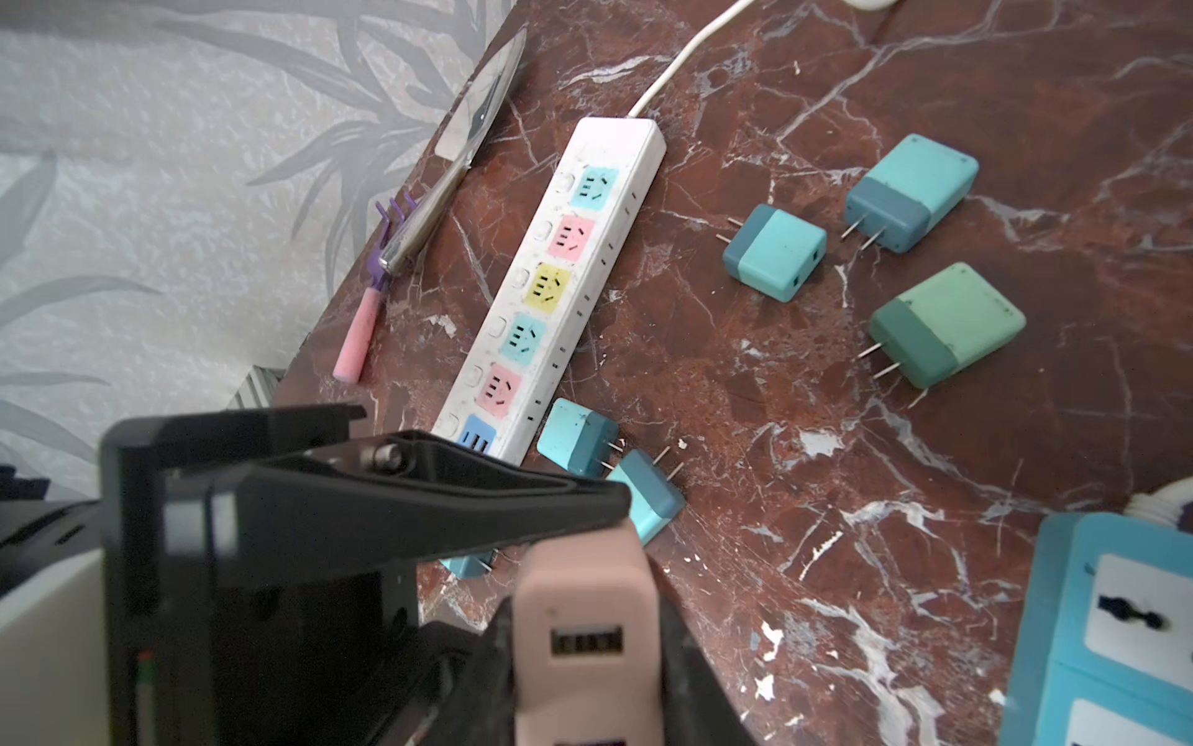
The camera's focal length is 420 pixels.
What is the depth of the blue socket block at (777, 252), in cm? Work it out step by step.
True size ≈ 4.9 cm
Edges: (737, 233), (812, 270)
Apparent size = √((812 - 737)² + (270 - 233)²) = 84 px
Depth = focal length × true size / apparent size = 420 × 4.9 / 84 = 24.5 cm
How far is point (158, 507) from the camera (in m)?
0.083
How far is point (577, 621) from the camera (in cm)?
7.2
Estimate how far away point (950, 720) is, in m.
0.186
